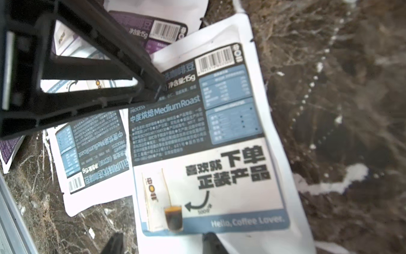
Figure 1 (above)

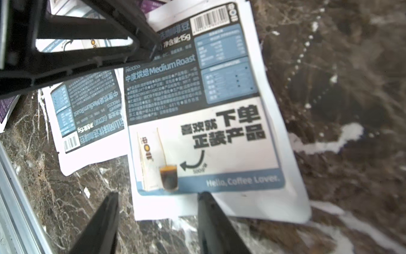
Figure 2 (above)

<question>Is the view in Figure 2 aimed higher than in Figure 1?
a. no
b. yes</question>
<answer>a</answer>
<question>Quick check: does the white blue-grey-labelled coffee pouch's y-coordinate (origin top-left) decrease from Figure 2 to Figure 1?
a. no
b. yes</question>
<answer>a</answer>
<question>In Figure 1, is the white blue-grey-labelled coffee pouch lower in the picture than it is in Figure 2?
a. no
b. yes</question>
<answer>b</answer>
